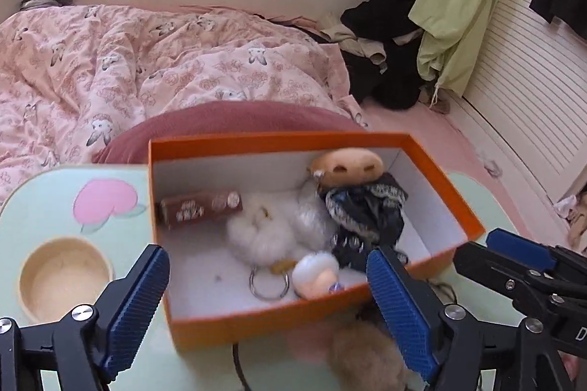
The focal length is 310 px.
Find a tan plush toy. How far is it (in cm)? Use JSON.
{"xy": [346, 167], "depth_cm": 21.9}
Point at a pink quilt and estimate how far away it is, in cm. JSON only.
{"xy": [58, 81], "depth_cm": 59.8}
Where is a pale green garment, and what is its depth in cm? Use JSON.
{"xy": [452, 7], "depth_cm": 80.1}
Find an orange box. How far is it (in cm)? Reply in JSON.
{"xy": [211, 304], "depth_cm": 18.7}
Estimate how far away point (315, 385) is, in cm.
15.8
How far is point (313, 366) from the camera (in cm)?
16.8
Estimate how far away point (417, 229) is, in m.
0.271
